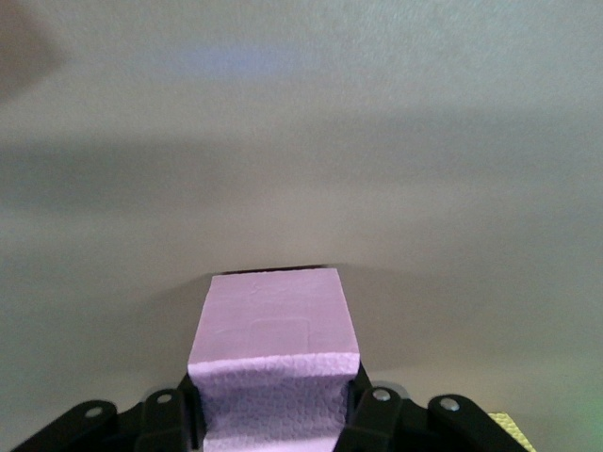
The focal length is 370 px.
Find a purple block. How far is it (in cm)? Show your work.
Pixel: (275, 358)
Endpoints: (188, 360), (359, 359)
Apparent span = √((359 - 188)² + (360 - 359)²) = 171 px
Real span ≈ 5.6 cm
Distance from the camera = focal length · real span / apparent span = 370 · 5.6 / 171 = 12.1 cm
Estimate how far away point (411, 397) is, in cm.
22.8
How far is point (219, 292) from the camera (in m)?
0.157
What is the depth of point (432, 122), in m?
0.165
